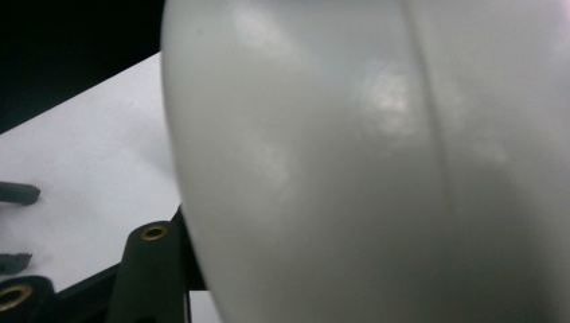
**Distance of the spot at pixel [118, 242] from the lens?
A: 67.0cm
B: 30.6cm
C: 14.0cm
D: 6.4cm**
B

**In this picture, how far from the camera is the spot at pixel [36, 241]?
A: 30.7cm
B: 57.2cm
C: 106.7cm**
A

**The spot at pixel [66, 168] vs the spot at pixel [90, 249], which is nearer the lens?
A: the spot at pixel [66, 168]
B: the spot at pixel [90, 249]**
B

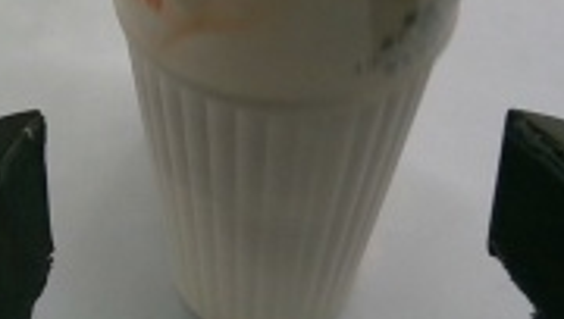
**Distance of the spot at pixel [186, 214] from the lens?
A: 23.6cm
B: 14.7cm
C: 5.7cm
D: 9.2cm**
B

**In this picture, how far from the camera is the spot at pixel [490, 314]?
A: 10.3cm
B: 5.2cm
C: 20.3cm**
C

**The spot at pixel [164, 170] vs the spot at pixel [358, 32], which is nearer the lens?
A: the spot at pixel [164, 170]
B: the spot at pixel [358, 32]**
B

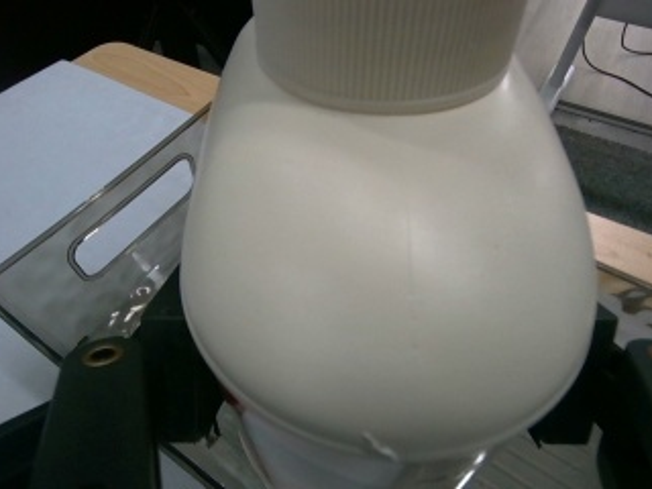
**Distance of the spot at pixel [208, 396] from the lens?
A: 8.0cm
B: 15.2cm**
A

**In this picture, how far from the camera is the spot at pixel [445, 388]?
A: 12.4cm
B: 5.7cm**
B

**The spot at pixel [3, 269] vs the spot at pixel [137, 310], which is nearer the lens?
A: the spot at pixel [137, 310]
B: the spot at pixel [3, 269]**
B

